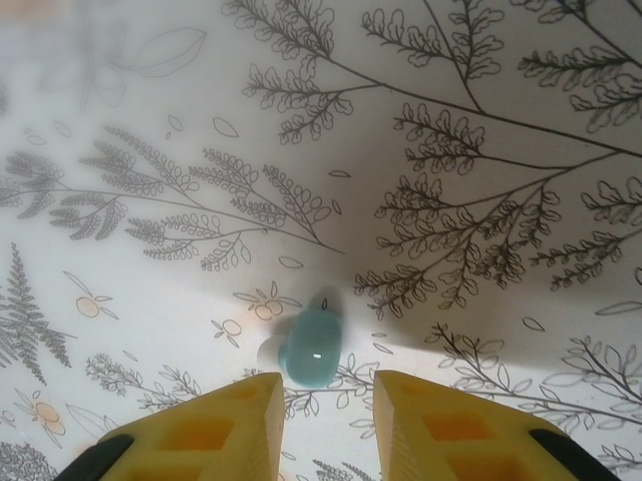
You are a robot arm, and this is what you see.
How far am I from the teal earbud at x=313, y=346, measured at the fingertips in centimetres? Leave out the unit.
1.1
